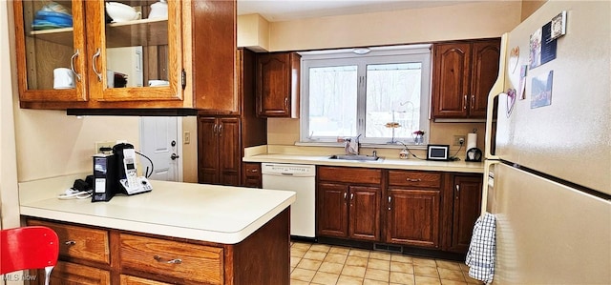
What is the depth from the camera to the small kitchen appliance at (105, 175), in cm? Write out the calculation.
Opposite edges: (103, 154), (103, 201)
Actual size across the line of sight ≈ 23.3 cm
Apparent size = 201 - 154 = 47 px
Focal length ≈ 300 px
Depth = focal length · actual size / apparent size = 300 · 23.3 / 47 = 148.7 cm
